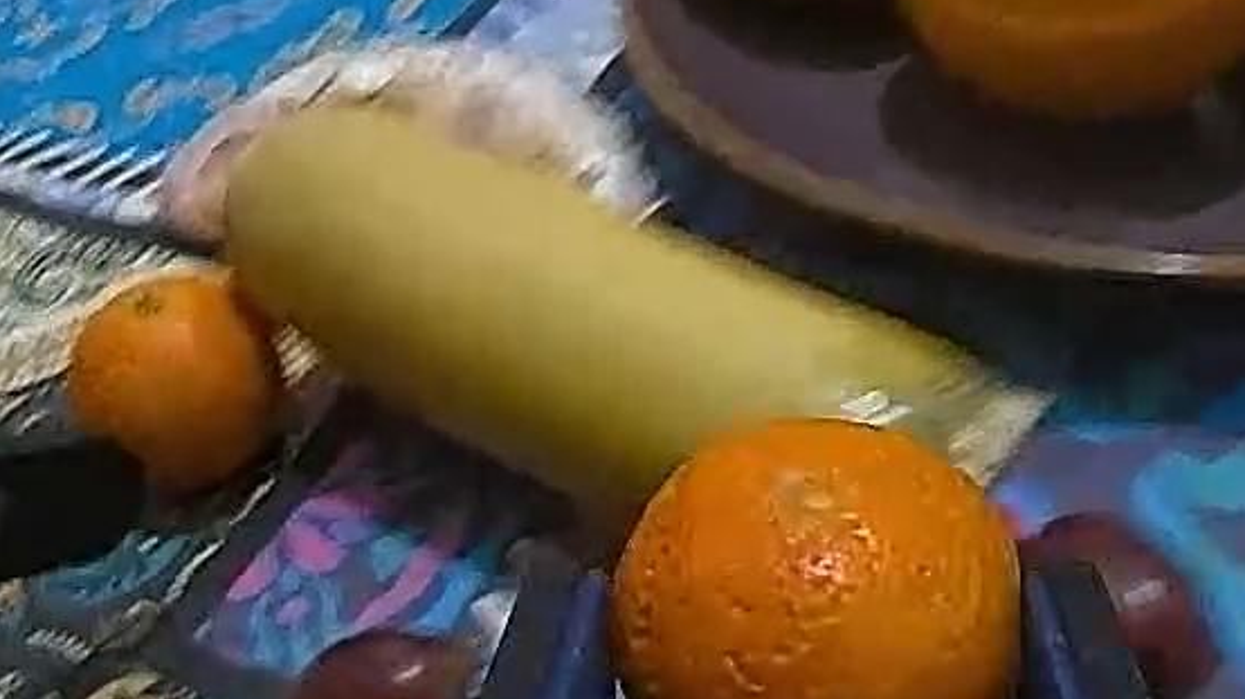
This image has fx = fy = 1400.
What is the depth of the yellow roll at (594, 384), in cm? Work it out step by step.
Actual size ~ 3.2 cm
Edges: (552, 485), (659, 230)
Size in the image = sqrt((659 - 552)**2 + (485 - 230)**2) = 277 px
Distance from the camera = focal length * actual size / size in the image = 1400 * 3.2 / 277 = 16.2 cm
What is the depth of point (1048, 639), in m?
0.104
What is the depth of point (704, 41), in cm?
24.2
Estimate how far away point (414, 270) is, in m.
0.168
